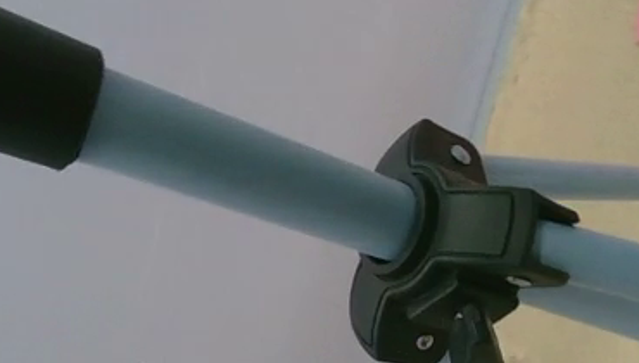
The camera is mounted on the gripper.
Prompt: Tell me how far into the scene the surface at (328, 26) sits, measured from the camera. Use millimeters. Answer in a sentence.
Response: Seen from the camera, the surface at (328, 26) lies at a depth of 616 mm.

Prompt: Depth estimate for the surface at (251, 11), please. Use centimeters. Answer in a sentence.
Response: The surface at (251, 11) appears at a camera distance of 58.4 cm.

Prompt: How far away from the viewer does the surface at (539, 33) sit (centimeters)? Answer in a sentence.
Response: The surface at (539, 33) has a depth from the camera of 62.9 cm.

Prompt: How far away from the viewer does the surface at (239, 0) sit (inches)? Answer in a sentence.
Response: The depth of the surface at (239, 0) is 22.8 in.

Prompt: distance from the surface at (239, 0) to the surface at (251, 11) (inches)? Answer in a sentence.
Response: A string stretched from the surface at (239, 0) to the surface at (251, 11) would measure 0.5 in.

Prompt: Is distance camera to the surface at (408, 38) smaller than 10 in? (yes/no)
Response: no

